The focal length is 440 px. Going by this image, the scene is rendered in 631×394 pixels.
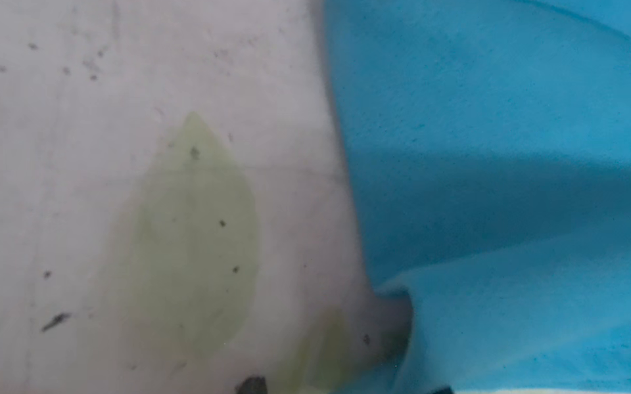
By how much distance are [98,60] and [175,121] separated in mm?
16

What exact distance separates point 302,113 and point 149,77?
0.029 meters

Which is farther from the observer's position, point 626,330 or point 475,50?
point 626,330

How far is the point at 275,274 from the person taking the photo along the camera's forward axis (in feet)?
0.316

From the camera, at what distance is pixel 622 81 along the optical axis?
0.090 m

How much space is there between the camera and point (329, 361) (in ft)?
0.342

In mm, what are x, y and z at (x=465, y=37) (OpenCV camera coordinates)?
(30, -30, 83)

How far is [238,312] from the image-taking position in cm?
9.7

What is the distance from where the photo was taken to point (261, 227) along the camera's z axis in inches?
3.67

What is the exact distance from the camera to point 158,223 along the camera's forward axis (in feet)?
0.291

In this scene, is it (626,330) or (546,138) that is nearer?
(546,138)

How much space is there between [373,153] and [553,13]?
0.046m

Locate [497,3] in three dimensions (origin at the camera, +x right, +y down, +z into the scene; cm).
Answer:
(3.7, -3.6, 8.3)

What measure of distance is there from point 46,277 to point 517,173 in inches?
3.76

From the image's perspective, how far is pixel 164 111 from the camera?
0.084 meters

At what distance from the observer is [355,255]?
0.326 ft

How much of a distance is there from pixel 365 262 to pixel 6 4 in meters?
0.080

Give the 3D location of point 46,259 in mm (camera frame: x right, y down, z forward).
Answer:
(-49, 10, 86)

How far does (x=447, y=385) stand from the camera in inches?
3.53

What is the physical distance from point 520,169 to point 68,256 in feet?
0.302

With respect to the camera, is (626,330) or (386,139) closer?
(386,139)
